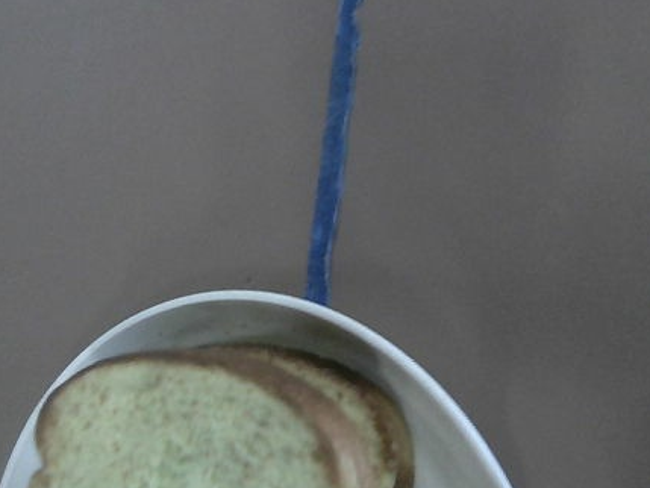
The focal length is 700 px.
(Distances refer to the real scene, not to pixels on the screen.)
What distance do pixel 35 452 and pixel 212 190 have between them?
0.371ft

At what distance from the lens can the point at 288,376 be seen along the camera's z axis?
0.197 m

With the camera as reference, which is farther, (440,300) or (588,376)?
(440,300)

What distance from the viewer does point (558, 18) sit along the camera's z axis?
230 millimetres

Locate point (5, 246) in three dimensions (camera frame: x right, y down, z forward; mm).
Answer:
(-146, 1, 318)

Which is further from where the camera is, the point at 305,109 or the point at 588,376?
the point at 305,109

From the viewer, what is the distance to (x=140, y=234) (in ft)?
0.943

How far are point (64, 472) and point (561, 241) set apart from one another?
17.2 cm

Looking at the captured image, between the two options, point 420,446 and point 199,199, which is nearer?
point 420,446

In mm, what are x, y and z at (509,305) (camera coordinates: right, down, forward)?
(58, 19, 224)

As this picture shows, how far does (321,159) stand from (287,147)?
0.051 ft

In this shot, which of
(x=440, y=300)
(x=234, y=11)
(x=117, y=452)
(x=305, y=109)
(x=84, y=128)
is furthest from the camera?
(x=84, y=128)

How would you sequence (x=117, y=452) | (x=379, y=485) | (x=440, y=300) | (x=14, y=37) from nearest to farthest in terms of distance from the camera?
(x=379, y=485)
(x=117, y=452)
(x=440, y=300)
(x=14, y=37)

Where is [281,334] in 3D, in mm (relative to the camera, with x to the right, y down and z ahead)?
(-14, 29, 225)

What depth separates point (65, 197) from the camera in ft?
1.007

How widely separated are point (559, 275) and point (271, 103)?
0.408ft

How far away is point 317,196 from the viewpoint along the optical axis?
257mm

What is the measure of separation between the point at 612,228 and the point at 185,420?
0.139 m

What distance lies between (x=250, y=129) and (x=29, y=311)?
0.425ft

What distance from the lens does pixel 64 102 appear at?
0.316m

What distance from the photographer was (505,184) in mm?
230

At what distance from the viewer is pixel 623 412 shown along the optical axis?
8.13 inches

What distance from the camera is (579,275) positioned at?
8.53 inches
